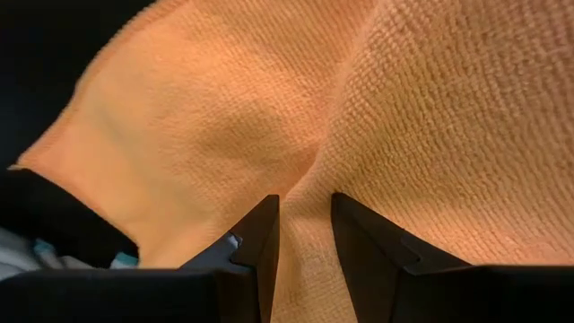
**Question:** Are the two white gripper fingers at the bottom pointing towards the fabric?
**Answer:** The gripper fingers are black, not white.

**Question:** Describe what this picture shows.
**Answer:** A close-up from a gripper camera shows two dark fingers in front of a textured, folded orange cloth, with something pale grey with teal bits at the lower left.

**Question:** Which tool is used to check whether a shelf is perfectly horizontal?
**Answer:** A spirit level

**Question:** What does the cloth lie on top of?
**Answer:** A black surface

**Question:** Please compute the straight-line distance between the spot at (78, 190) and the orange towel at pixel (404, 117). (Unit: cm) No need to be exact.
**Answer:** ~16 cm.

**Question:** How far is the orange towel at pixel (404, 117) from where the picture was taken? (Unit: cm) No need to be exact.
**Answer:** ~9 cm.

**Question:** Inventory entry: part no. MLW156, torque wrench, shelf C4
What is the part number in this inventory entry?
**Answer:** MLW156

